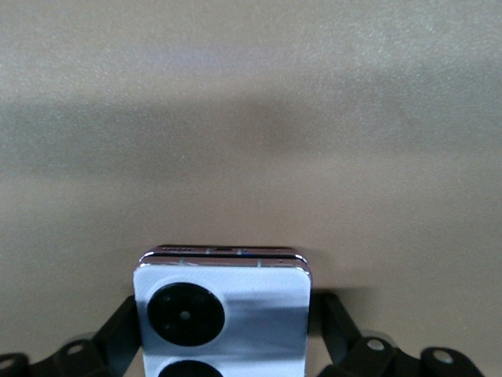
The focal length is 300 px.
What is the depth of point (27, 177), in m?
0.125
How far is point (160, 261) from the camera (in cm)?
11.8
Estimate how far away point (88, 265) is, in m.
0.136
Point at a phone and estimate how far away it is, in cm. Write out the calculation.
Position in the image: (222, 313)
Edge pixels: (138, 311), (308, 311)
Size in the image = 308 − 138 = 170 px
Physical size ≈ 6.8 cm
Distance = focal length × physical size ÷ size in the image = 300 × 6.8 ÷ 170 = 12.0 cm
